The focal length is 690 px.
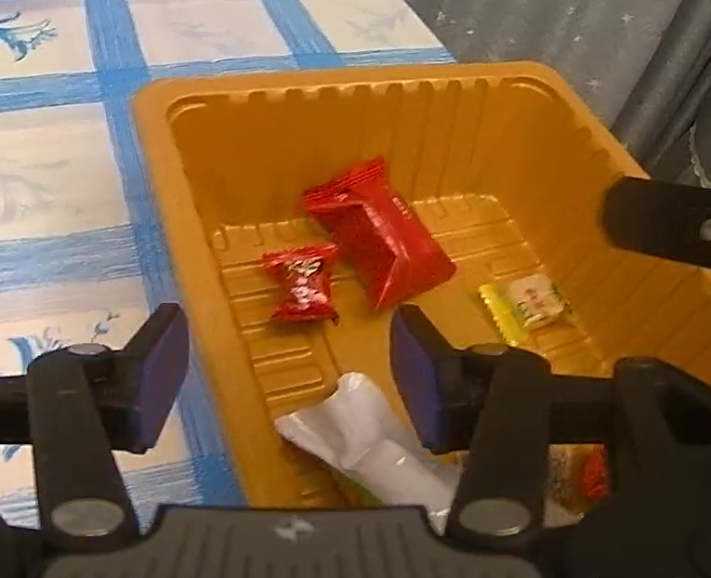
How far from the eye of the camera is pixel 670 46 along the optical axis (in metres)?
1.141

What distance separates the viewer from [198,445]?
0.244 metres

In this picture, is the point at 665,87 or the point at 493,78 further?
the point at 665,87

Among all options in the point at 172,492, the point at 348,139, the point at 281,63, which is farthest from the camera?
the point at 281,63

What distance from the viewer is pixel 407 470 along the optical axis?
22.8 centimetres

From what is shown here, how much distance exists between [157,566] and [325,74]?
0.839 feet

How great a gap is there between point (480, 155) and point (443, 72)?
0.172 ft

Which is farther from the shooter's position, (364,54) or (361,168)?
(364,54)

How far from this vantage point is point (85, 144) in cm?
31.0

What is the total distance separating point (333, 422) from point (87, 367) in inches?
6.24

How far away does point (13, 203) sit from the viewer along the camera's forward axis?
279mm

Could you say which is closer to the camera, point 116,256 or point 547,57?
point 116,256

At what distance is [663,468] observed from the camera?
0.072 m

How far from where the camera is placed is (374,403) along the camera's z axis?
9.92 inches

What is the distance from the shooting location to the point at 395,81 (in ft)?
0.971

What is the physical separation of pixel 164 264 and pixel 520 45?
0.917 m

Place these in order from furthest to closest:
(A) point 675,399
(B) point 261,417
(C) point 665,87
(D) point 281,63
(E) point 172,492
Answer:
1. (C) point 665,87
2. (D) point 281,63
3. (E) point 172,492
4. (B) point 261,417
5. (A) point 675,399

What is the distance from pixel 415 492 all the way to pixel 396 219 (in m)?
0.120

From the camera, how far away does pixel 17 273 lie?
26.0 centimetres

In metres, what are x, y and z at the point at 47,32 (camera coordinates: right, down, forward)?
(-0.178, -0.144, 0.352)

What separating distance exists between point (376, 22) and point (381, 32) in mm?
14

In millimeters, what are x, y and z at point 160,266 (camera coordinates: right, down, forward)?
(-81, -8, 284)

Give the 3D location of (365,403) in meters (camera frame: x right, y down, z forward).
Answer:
(0.004, 0.042, 0.252)
